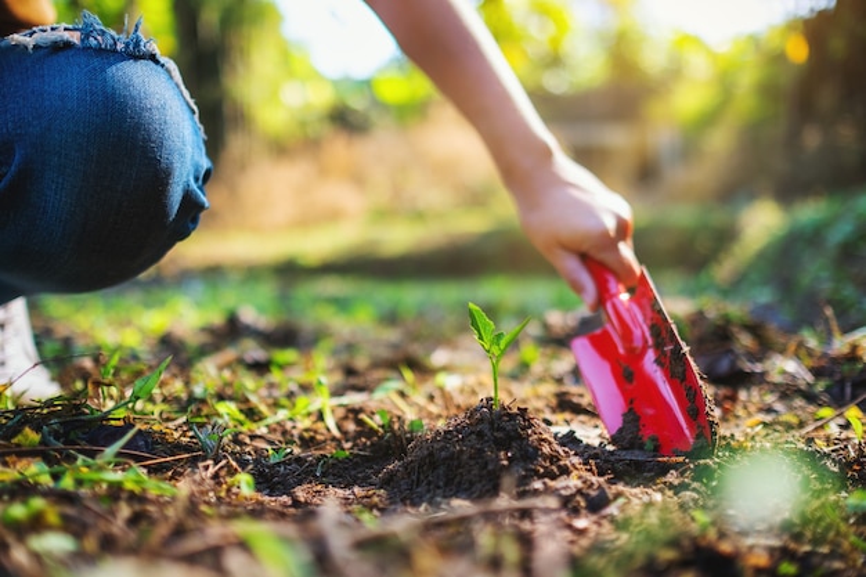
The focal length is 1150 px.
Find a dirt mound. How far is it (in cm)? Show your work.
Position in the image: (480, 457)
Edge pixels: (381, 476), (566, 449)
Apparent size = sqrt((566 - 381)^2 + (476 - 449)^2) = 187 px
True size ≈ 12.2 cm
Distance = focal length * true size / apparent size = 1150 * 12.2 / 187 = 75.0 cm
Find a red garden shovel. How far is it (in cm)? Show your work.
Position in the image: (642, 371)
Edge pixels: (591, 259), (678, 453)
Apparent size = sqrt((678 - 591)^2 + (453 - 259)^2) = 213 px
True size ≈ 17.0 cm
Distance = focal length * true size / apparent size = 1150 * 17.0 / 213 = 91.8 cm
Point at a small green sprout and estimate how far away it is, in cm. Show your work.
Position in the image: (493, 342)
Edge pixels: (480, 307), (498, 407)
Apparent size = sqrt((498 - 480)^2 + (407 - 307)^2) = 102 px
True size ≈ 6.9 cm
Distance = focal length * true size / apparent size = 1150 * 6.9 / 102 = 77.8 cm
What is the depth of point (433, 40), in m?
0.90
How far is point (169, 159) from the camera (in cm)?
86.4
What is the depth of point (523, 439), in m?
0.75
